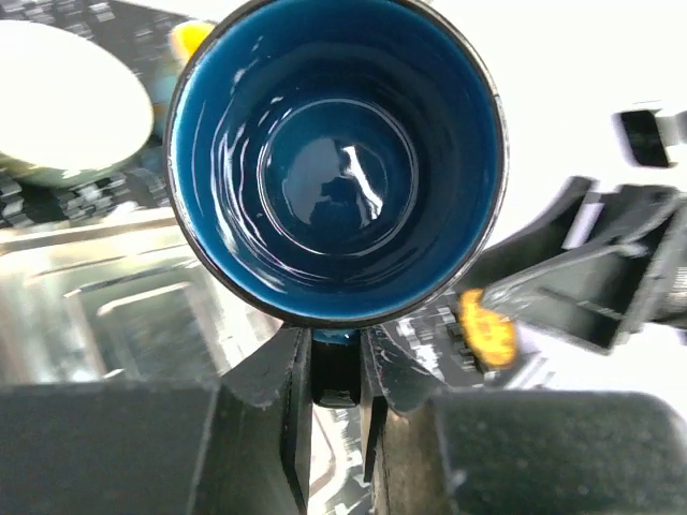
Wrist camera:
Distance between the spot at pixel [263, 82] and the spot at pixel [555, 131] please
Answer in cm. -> About 73.8 cm.
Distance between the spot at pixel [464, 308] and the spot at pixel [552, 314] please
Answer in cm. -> About 47.8 cm.
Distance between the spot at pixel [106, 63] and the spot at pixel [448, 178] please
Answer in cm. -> About 42.5 cm.
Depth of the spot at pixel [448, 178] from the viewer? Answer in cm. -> Looks like 13.0 cm.
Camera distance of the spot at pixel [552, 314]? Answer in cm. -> 24.7 cm from the camera.
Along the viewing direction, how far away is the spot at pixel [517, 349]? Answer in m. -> Close to 0.777 m.
